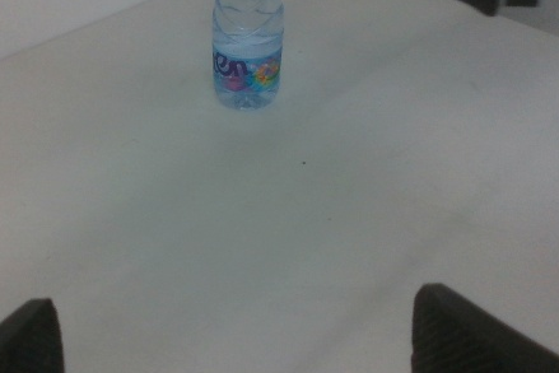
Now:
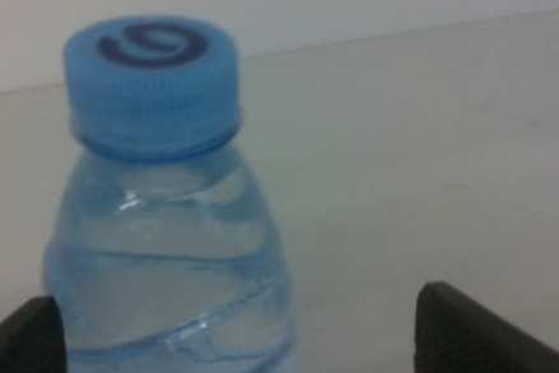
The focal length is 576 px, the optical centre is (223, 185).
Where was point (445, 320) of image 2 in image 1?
on the gripper
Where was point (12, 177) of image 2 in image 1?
out of view
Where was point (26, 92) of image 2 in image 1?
out of view
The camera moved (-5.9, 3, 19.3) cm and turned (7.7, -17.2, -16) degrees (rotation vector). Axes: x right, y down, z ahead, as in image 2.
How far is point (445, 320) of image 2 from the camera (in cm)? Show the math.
Match in image 1: it moves with the camera, so can't triangulate
Depth by eye: about 10.3 cm
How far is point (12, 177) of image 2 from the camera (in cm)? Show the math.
Match in image 1: out of view, so can't triangulate
Depth by eye: about 35.9 cm
